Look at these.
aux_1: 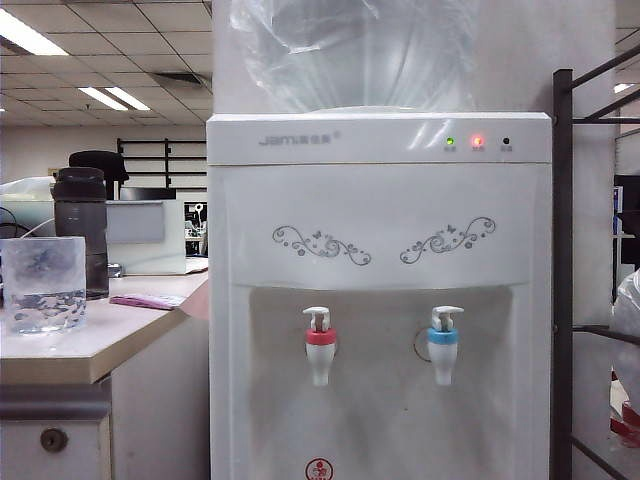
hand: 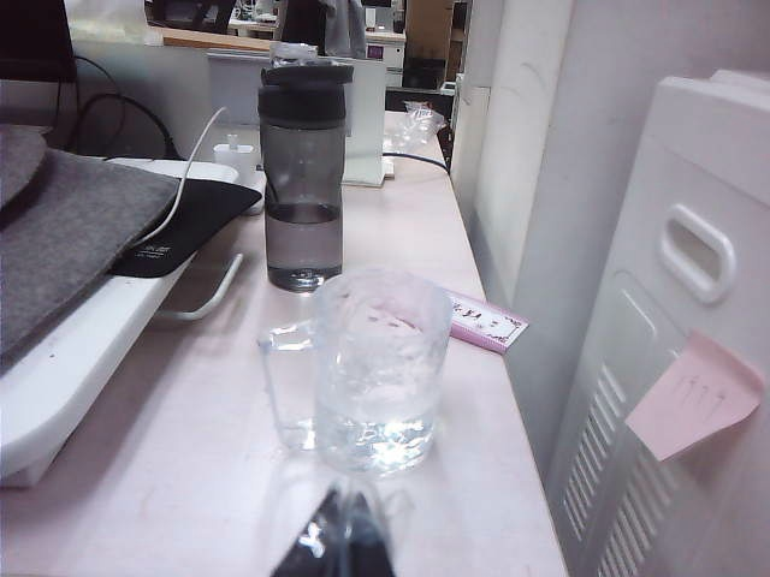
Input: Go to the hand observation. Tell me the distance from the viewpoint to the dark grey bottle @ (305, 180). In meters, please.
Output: About 0.46 m
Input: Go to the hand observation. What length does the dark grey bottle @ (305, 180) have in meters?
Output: About 0.19 m
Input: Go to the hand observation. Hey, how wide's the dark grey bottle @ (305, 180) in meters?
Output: About 0.06 m
